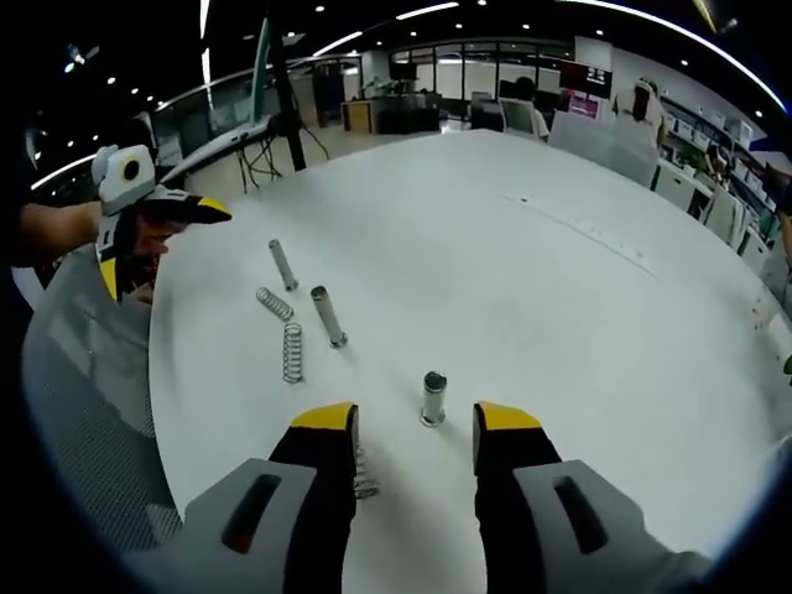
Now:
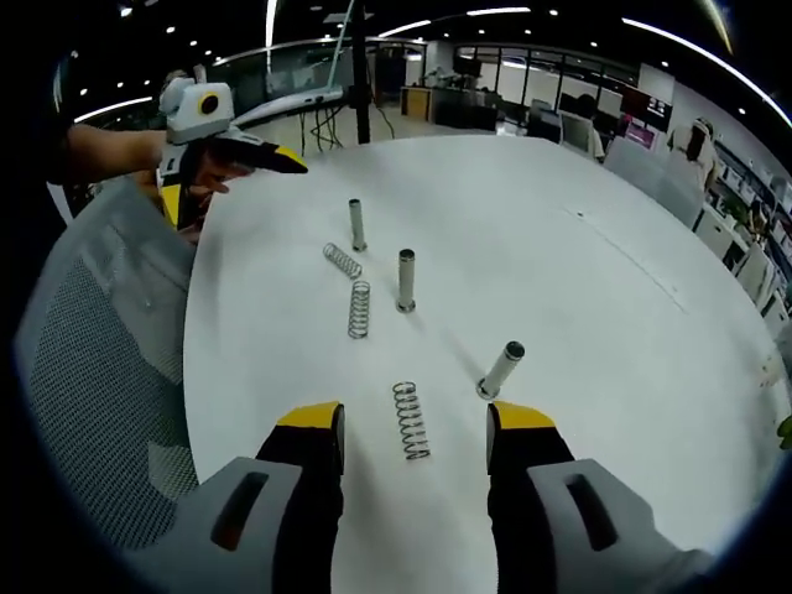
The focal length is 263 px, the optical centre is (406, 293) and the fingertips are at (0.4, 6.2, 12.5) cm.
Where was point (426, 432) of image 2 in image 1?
[369, 471]
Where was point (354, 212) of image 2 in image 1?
[276, 253]
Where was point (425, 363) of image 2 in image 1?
[362, 398]
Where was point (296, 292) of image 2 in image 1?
[236, 343]
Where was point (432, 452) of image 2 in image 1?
[381, 488]
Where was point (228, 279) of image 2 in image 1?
[181, 337]
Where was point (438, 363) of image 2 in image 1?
[375, 396]
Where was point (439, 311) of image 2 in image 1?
[371, 340]
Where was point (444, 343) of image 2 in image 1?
[379, 374]
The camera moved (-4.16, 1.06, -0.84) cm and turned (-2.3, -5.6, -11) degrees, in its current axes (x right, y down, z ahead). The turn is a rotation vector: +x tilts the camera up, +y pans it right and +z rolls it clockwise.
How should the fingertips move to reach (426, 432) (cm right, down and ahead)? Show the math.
Same point in image 1: (369, 471)
Lens distortion: too large to triangulate
Depth ~ 15.2 cm
Right of the camera ~ 1.3 cm
Down from the camera ~ 9.0 cm
Offset = (right, down, depth) - fingertips = (1.3, 9.0, 15.2) - (0.4, 6.2, 12.5) = (0.9, 2.8, 2.7) cm
If I closed now, would that point be between the fingertips? no
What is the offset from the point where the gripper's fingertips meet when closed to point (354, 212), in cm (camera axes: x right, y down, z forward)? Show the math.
Same point in image 1: (276, 253)
Lens distortion: too large to triangulate
Depth ~ 24.6 cm
Right of the camera ~ -5.1 cm
Down from the camera ~ -8.0 cm
Offset = (right, down, depth) - fingertips = (-5.1, -8.0, 24.6) - (0.4, 6.2, 12.5) = (-5.5, -14.2, 12.1) cm
If I closed now, would that point be between the fingertips? no
